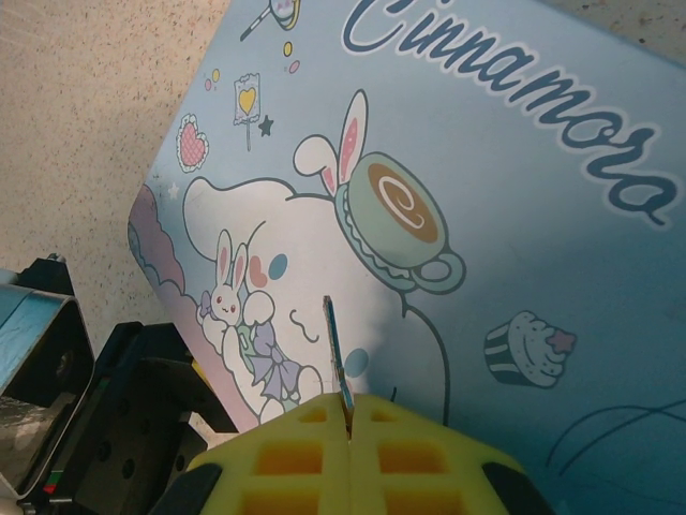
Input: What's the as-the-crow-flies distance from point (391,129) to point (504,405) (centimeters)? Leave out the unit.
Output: 7.0
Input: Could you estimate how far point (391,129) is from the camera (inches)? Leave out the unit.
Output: 4.2
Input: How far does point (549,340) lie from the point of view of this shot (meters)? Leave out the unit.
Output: 0.084
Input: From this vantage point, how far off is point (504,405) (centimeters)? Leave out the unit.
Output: 8.9
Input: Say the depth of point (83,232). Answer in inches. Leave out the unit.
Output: 13.3
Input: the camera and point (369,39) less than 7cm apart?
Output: Nope.
